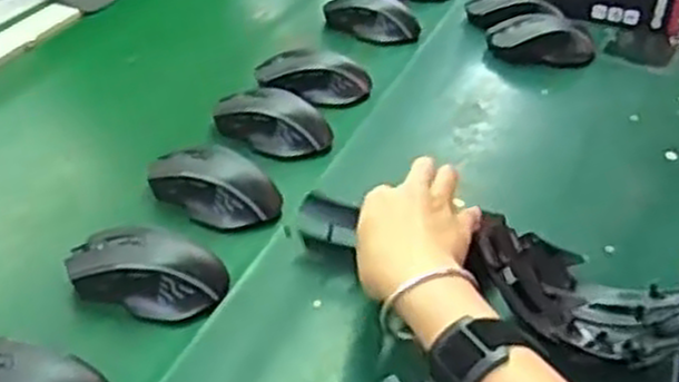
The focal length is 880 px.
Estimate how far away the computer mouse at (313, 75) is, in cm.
91.5
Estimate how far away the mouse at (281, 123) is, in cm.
83.6
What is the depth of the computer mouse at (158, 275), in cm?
64.6
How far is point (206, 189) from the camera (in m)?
0.719
